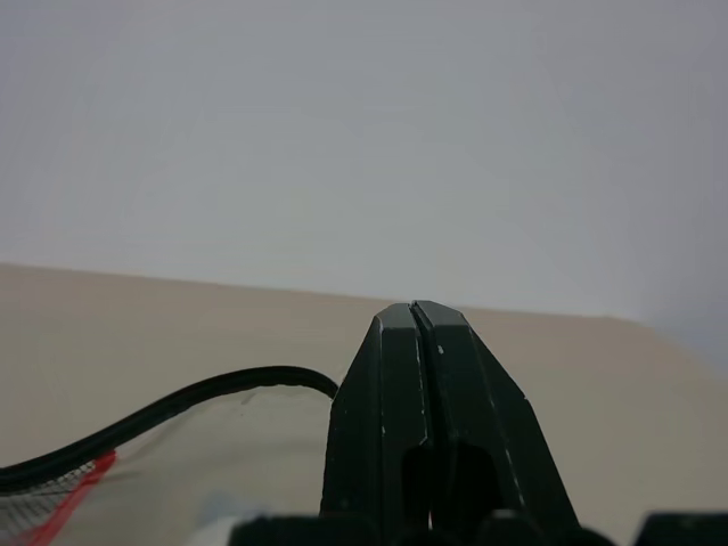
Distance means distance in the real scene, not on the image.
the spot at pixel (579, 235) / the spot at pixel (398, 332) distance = 0.63 m
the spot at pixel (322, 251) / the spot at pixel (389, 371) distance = 0.60 m
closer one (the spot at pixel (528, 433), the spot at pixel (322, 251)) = the spot at pixel (528, 433)
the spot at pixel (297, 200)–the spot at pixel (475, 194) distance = 0.25 m
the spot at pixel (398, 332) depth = 0.08 m
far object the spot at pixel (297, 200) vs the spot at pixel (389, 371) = the spot at pixel (297, 200)
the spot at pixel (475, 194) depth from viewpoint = 0.63 m
